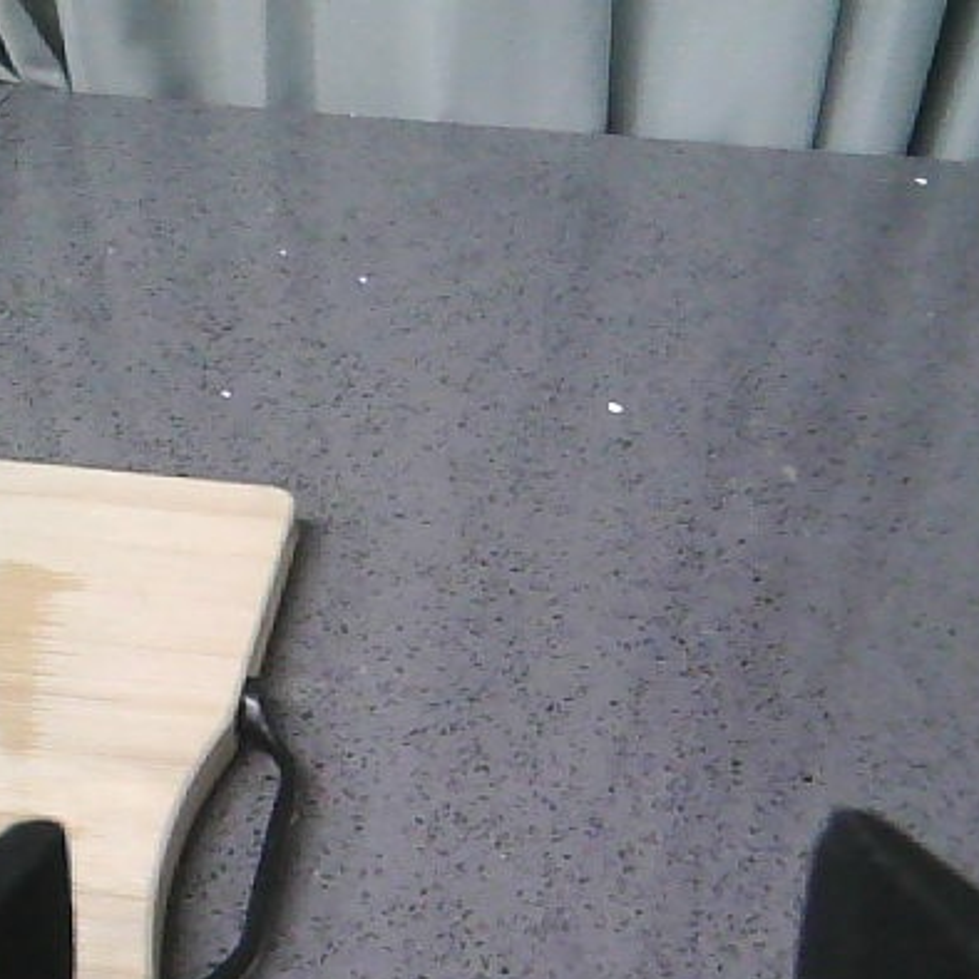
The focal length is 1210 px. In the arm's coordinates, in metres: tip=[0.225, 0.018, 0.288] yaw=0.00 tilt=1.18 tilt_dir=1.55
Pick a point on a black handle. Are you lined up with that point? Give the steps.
Black handle: at (272, 860)
Where the gripper would land if it went straight down: below the image
Offset right in the image: about -0.040 m
Offset up in the image: about 0.117 m
Image right, in the arm's axes = (cos(yaw), sin(yaw)) = (cos(0.00), sin(0.00)) = (1.000, 0.000)
Image up, in the arm's axes = (-sin(yaw), cos(yaw)) = (0.000, 1.000)
Move = offset right * image right + offset up * image up = -0.040 * (1.000, 0.000) + 0.117 * (0.000, 1.000) = (-0.040, 0.117) m
Goal = tip + move = (0.225, 0.018) + (-0.040, 0.117) = (0.185, 0.135) m
Distance to move = sqrt((-0.040)^2 + 0.117^2) = 0.124 m
Lined up (within 0.02 m)? 0.124 >= 0.02, so no
